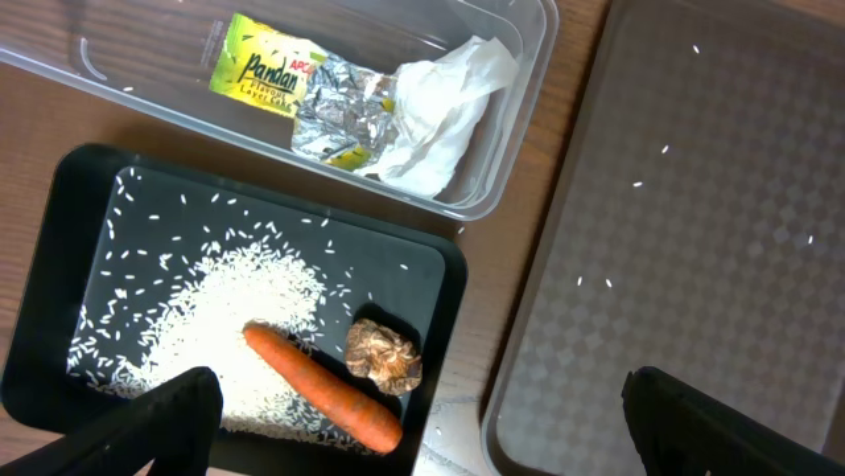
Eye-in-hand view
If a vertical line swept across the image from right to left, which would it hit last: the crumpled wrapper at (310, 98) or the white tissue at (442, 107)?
the crumpled wrapper
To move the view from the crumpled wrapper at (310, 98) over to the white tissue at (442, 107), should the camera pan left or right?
right
